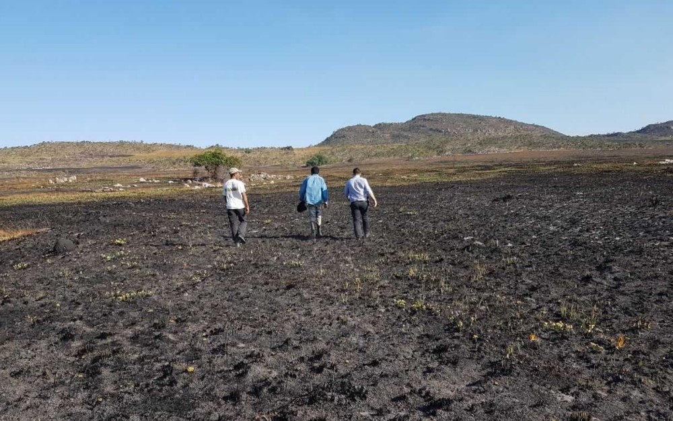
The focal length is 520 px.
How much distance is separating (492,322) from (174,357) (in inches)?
183

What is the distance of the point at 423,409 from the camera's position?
18.0 ft

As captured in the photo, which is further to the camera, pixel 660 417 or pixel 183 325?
pixel 183 325

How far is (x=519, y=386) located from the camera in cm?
593

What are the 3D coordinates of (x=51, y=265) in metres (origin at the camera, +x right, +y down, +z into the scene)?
(-7.38, 1.42, 13.48)

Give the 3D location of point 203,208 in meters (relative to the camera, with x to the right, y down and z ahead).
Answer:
(-7.24, -0.13, 28.33)

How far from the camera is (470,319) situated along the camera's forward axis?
316 inches

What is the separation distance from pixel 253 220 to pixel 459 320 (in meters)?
15.0

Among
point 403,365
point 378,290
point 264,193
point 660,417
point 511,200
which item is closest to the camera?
point 660,417

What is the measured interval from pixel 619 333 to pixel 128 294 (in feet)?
28.1

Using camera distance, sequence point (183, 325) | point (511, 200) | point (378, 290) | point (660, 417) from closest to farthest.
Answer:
point (660, 417) < point (183, 325) < point (378, 290) < point (511, 200)

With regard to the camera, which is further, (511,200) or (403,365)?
(511,200)

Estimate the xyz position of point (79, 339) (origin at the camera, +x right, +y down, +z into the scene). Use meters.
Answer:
(-3.89, 1.96, 7.88)

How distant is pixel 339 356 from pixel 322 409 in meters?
1.40

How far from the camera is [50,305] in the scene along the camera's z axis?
9.78m

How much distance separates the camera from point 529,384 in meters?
5.98

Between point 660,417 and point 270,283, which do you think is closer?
point 660,417

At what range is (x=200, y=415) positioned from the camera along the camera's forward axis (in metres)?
5.51

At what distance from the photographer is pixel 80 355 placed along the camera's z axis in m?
7.22

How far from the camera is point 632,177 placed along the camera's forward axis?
1391 inches

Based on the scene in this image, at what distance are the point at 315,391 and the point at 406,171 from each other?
61773 mm

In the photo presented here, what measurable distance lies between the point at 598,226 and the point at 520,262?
526cm

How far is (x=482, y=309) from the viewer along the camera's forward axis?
8516mm
